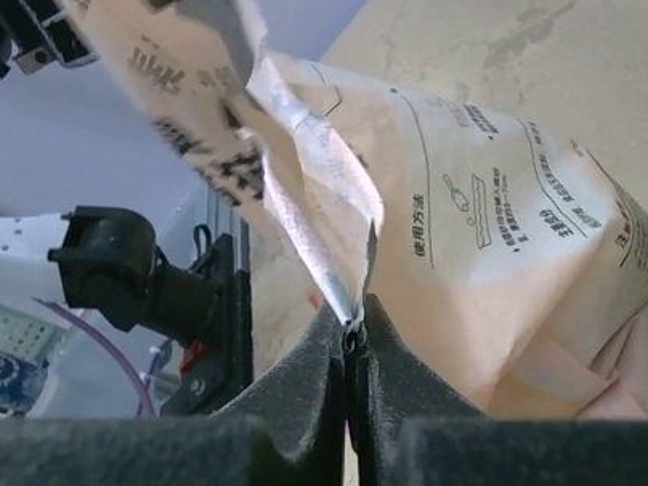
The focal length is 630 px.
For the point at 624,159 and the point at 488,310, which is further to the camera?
the point at 624,159

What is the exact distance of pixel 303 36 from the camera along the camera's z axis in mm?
734

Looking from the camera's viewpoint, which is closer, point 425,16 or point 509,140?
point 509,140

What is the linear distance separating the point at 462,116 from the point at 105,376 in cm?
72.6

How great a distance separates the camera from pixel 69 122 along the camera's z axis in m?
0.779

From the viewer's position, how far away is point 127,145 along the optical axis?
807 millimetres

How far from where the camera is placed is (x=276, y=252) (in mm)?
583

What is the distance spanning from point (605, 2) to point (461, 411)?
36.8 cm

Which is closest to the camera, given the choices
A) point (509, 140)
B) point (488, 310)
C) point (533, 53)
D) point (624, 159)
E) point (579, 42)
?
point (488, 310)

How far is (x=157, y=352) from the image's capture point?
68.4cm

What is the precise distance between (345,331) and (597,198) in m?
0.123

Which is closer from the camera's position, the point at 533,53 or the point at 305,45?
the point at 533,53

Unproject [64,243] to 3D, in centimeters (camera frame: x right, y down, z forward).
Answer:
(-21.1, 0.0, 52.4)

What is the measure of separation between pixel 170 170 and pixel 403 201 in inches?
27.83

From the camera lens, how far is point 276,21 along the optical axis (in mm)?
721

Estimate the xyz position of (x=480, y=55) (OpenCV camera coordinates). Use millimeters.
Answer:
(114, -137, 453)

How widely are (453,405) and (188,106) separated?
133 millimetres

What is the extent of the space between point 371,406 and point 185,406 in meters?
0.513

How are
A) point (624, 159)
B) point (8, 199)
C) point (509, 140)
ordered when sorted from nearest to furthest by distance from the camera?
point (509, 140)
point (624, 159)
point (8, 199)

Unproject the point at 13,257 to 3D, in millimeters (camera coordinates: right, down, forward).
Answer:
(-245, 11, 507)

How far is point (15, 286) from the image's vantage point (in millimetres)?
520

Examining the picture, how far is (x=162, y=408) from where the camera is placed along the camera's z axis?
2.003 feet

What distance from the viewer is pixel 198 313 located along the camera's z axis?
1.902 ft
